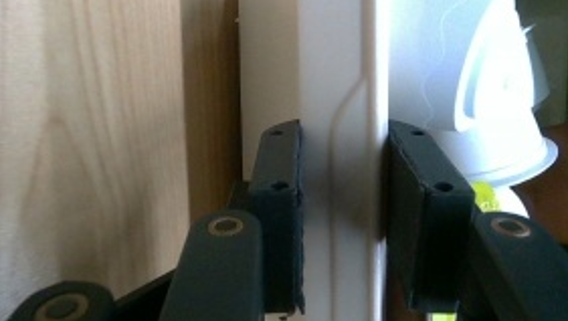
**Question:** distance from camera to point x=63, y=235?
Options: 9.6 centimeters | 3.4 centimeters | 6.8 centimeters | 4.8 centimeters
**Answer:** 9.6 centimeters

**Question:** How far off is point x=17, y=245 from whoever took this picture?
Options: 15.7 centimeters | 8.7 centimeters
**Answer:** 8.7 centimeters

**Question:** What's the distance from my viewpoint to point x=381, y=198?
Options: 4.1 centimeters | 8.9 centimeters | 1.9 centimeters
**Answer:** 8.9 centimeters

